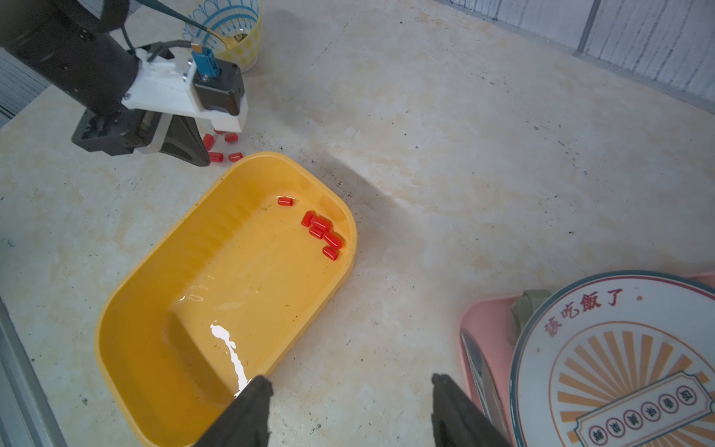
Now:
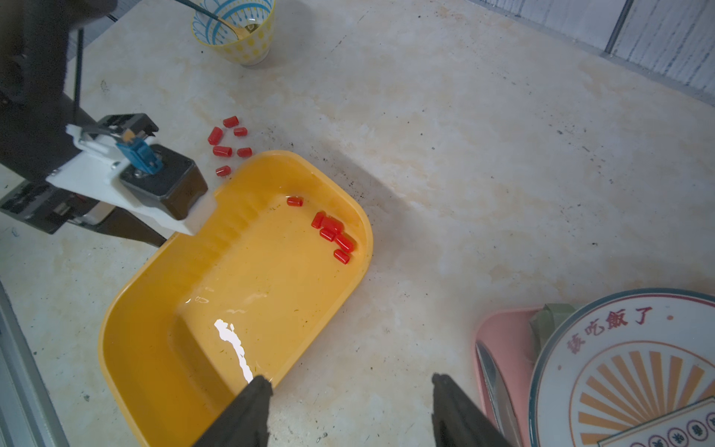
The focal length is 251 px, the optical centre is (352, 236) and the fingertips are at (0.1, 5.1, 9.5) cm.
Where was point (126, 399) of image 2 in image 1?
[122, 396]
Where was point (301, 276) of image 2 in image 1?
[291, 273]
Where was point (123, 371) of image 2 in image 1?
[119, 370]
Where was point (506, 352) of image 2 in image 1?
[489, 338]
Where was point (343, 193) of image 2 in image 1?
[330, 192]
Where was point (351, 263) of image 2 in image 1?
[339, 259]
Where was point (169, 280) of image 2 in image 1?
[165, 277]
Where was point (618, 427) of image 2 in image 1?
[595, 403]
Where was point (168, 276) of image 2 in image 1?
[164, 273]
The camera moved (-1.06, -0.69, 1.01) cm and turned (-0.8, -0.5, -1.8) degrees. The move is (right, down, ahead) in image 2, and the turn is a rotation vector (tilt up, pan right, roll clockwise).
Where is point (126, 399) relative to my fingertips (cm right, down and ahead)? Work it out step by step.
In image 1: (122, 396)
Lens distortion: small
Without the rotation = (122, 396) rotated by (0.8, 0.5, 1.8) degrees = (123, 383)
Parallax in y = 383 - 399 = -16 px
Pixels from centre = 383 - 236 = 147 px
Depth = (focal length * move down - pixels from centre * move ahead) / parallax = (251 * (-0.69) - 147 * 1.01) / (-16) = (-173.19 - 148.47) / (-16) = -321.66 / (-16) = 20.1 cm
Right of the camera ~ -18.2 cm
Down from the camera ~ 12.2 cm
From the fingertips = (right, down, depth) - fingertips = (-18.2, 12.2, 20.1) - (0.1, 5.1, 9.5) = (-18.3, 7.1, 10.6) cm
Would the fingertips close on that exact spot? no
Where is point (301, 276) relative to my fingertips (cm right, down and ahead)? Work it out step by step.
In image 1: (291, 273)
Lens distortion: small
Without the rotation = (291, 273) rotated by (0.8, 0.5, 1.8) degrees = (292, 267)
Parallax in x = 292 - 301 = -9 px, too small to triangulate
Depth ~ 27.6 cm
Right of the camera ~ -5.6 cm
Down from the camera ~ 4.1 cm
From the fingertips = (right, down, depth) - fingertips = (-5.6, 4.1, 27.6) - (0.1, 5.1, 9.5) = (-5.7, -1.0, 18.1) cm
Would the fingertips close on that exact spot? no
